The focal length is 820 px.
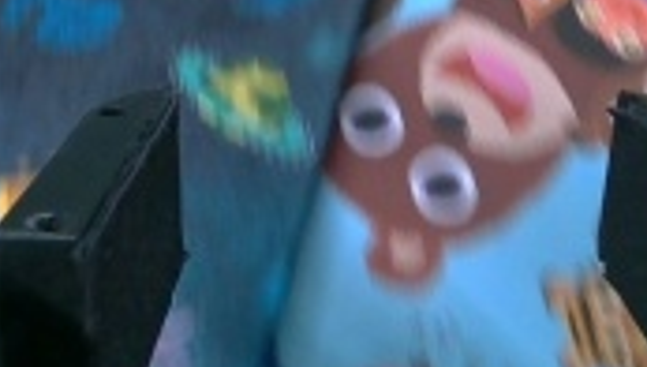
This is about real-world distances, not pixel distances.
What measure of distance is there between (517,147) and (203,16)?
63mm

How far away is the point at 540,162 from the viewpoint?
0.144 meters

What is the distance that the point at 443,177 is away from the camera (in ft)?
0.473

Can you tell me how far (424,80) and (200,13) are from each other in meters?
0.044

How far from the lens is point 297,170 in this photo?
138 millimetres

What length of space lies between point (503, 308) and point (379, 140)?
1.42 inches

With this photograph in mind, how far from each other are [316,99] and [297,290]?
33 millimetres

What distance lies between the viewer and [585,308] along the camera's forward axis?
0.133 m

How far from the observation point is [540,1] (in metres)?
0.159

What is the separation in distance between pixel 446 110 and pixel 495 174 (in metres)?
0.015

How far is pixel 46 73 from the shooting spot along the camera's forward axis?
14.8cm

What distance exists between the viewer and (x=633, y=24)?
155 millimetres

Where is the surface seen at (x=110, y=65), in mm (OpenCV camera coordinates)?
(-39, -22, 148)

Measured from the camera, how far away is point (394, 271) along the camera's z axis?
0.451 ft

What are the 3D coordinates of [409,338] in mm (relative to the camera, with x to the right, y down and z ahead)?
(14, 24, 133)

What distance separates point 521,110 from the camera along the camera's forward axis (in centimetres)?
14.9

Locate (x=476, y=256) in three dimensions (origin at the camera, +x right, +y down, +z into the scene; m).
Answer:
(0.025, 0.012, 0.138)
